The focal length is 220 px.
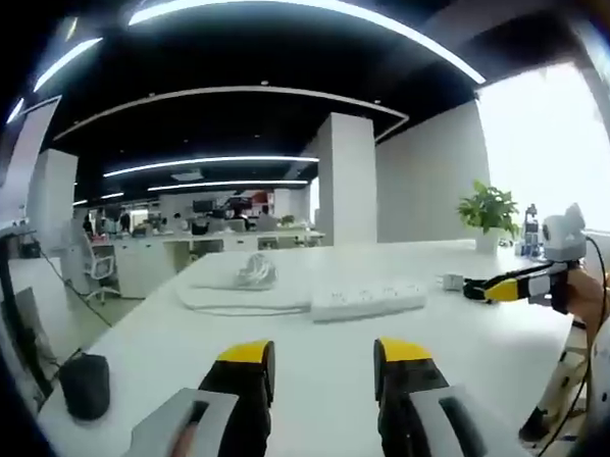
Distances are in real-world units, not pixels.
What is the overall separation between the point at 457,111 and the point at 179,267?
4.320 m

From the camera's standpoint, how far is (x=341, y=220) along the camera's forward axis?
304.4 cm

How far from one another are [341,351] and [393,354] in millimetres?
159

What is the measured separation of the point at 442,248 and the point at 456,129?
220.2 cm

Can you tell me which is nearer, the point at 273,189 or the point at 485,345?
the point at 485,345

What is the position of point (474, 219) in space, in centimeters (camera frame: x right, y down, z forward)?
(85.3, -5.9, 84.3)

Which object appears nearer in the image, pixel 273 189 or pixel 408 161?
pixel 408 161

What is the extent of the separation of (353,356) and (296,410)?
0.319 ft

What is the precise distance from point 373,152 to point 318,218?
1.411m

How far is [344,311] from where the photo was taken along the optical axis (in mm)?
298

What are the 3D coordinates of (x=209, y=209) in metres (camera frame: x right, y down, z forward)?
(-2.023, -0.418, 4.256)

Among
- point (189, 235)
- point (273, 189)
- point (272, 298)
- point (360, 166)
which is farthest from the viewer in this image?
point (273, 189)

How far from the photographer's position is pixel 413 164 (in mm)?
2905

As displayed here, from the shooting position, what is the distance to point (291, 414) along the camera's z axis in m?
0.122

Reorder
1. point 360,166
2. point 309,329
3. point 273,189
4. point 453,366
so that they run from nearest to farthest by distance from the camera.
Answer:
point 453,366, point 309,329, point 360,166, point 273,189

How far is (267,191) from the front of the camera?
5038 millimetres

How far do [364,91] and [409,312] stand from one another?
121.42 inches

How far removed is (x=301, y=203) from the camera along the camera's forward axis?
5093mm

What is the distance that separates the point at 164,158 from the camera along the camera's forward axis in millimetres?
4028

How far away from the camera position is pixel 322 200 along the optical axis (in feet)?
11.170

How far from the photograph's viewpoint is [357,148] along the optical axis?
10.040ft

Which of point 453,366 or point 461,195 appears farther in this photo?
point 461,195

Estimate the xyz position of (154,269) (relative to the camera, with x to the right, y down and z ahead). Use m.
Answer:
(-1.911, 0.480, 2.205)
